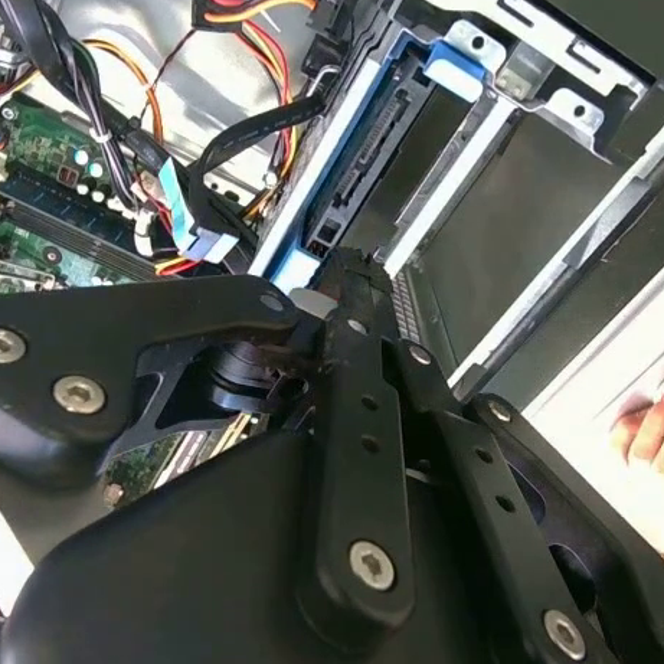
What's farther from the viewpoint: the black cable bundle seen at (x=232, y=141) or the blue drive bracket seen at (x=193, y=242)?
Measured from the camera, the farther of the black cable bundle seen at (x=232, y=141) and the blue drive bracket seen at (x=193, y=242) is the black cable bundle.
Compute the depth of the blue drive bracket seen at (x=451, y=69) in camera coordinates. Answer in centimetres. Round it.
Looking through the camera, the blue drive bracket seen at (x=451, y=69) is about 15cm away.
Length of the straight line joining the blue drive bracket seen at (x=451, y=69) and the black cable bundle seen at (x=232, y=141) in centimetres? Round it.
The actual distance between the blue drive bracket seen at (x=451, y=69) and the black cable bundle seen at (x=232, y=141) is close to 8cm.
